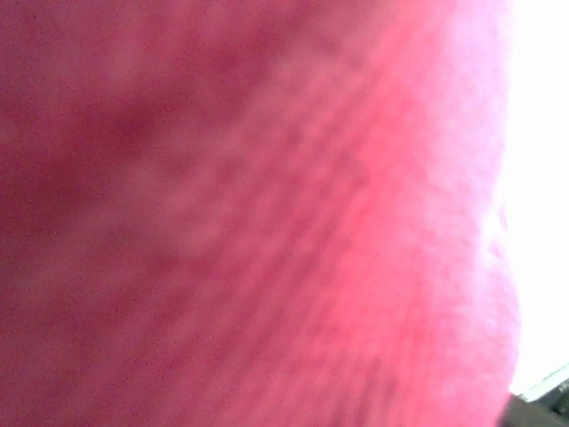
1. How far into the scene is point (564, 305), counting from the camera?
0.317 m
2. What's the distance from my viewpoint to point (553, 197)?
0.211 m
3. Tell me the distance from the viewpoint to point (551, 234).
0.235 m
4. I need the actual distance from point (564, 305) to point (551, 234), not the on-screen one.
0.132 m
